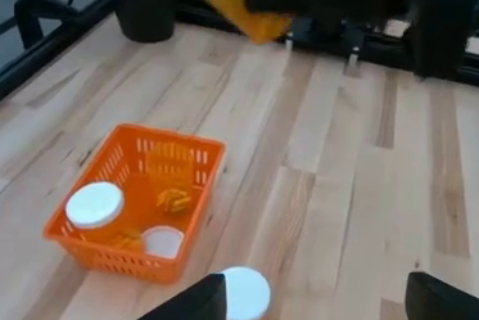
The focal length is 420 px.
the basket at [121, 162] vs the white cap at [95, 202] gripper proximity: the white cap
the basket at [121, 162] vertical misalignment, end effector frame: 3.5 cm down
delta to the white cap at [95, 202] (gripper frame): 16.1 cm to the left, 4.5 cm down, 22.0 cm forward
